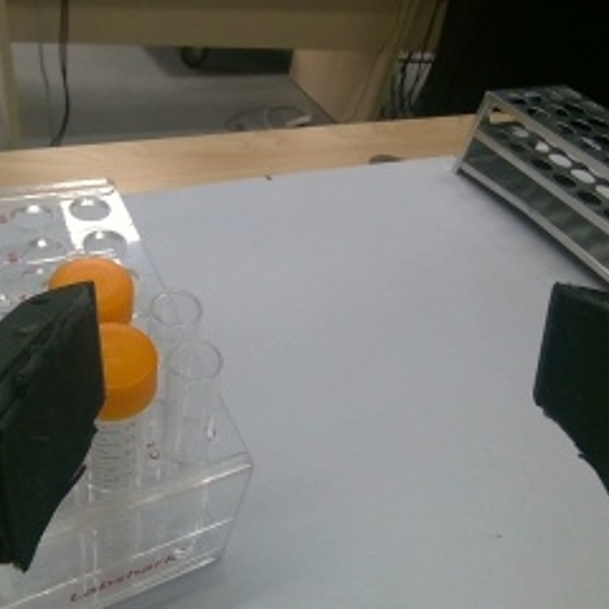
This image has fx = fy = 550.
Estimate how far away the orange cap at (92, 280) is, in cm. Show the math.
Real span ≈ 2.0 cm
Edges: (65, 263), (131, 306)
Apparent span = √((131 - 65)² + (306 - 263)²) = 79 px
Distance from the camera = focal length × real span / apparent span = 550 × 2.0 / 79 = 13.9 cm
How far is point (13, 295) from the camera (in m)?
0.199
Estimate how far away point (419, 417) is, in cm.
28.2
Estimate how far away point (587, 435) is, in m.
0.087
